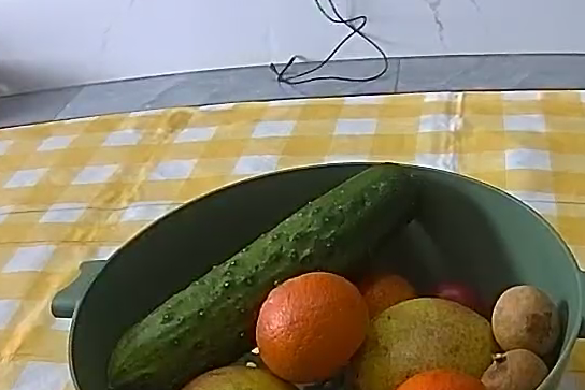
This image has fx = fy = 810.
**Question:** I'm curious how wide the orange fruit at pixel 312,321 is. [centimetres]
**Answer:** Just about 4.4 cm.

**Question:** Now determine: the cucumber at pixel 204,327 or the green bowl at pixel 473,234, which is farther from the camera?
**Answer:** the green bowl

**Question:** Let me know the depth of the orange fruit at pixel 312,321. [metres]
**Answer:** 0.301 m from the camera.

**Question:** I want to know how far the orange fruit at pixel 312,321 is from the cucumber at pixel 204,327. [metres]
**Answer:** It's about 0.047 m.

